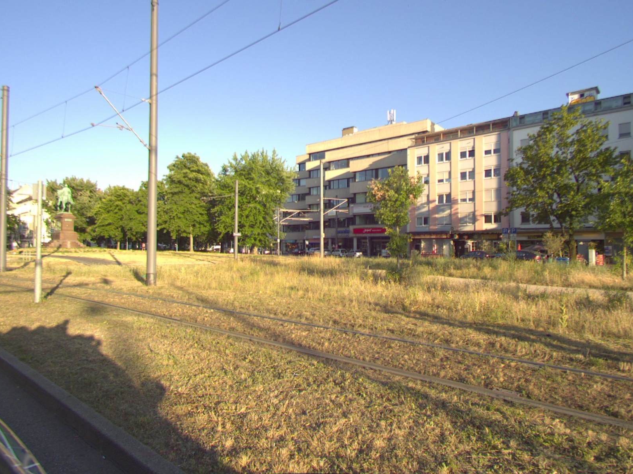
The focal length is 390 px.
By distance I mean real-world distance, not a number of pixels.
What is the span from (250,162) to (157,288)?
46.8 metres

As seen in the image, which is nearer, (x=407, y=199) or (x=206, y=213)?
(x=407, y=199)

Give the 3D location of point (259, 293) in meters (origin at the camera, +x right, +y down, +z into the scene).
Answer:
(-1.84, 1.78, 12.73)

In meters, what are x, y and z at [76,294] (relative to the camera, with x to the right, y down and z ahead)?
(-8.14, 1.88, 13.32)

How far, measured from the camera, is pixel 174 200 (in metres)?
62.6

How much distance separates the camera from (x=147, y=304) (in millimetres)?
10666

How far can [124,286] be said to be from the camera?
15.7 m

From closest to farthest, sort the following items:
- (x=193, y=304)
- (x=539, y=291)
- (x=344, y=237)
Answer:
(x=193, y=304)
(x=539, y=291)
(x=344, y=237)

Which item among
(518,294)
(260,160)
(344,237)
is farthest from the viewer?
(344,237)

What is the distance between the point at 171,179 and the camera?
2483 inches

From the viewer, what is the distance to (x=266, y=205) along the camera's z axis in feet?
191

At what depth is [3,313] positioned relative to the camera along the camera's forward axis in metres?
8.52

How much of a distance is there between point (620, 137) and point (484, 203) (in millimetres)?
15389

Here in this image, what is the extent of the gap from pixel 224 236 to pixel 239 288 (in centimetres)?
5451

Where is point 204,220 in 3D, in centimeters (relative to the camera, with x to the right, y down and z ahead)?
(-1838, -268, 6443)

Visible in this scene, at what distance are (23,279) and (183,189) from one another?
43.6m

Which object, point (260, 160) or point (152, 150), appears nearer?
point (152, 150)

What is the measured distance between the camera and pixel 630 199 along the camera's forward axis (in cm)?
1440

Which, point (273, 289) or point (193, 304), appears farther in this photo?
point (273, 289)

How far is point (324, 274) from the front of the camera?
65.8ft

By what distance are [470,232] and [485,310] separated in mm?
45497

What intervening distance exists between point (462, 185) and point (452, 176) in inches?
77.1

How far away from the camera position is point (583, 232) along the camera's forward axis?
4467cm
